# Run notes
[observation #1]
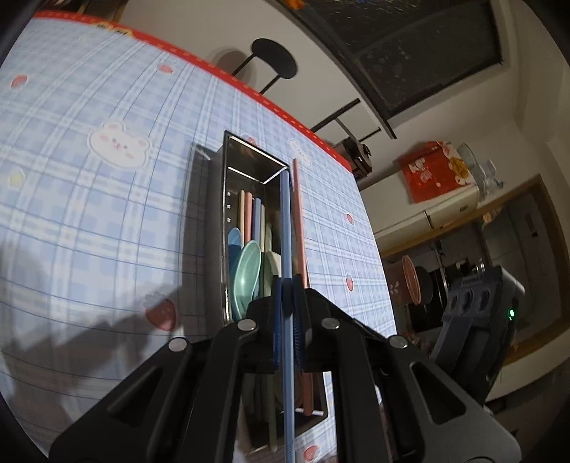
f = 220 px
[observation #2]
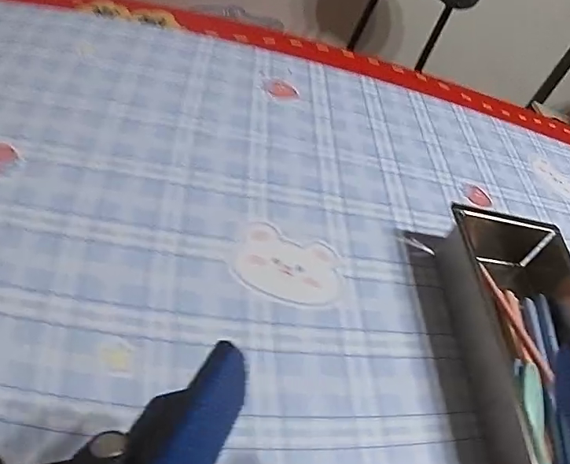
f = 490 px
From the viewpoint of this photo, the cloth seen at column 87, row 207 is 25.7 centimetres away.
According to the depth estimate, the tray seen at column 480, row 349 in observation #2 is 24.4 centimetres from the camera.
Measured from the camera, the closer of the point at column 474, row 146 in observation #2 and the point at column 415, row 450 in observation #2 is the point at column 415, row 450 in observation #2.
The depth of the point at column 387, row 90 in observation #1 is 123.8 centimetres.
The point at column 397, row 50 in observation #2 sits 119.9 centimetres from the camera.
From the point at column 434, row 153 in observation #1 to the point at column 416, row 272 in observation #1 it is 105.3 centimetres.
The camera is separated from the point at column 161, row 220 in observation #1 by 16.1 centimetres.
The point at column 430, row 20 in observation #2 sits 113.0 centimetres from the camera.
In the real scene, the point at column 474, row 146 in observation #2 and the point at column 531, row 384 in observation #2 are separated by 26.0 centimetres, point to point.
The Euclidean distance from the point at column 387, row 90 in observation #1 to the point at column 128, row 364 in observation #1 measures 179.4 centimetres.
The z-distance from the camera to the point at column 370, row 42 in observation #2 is 118.2 centimetres.
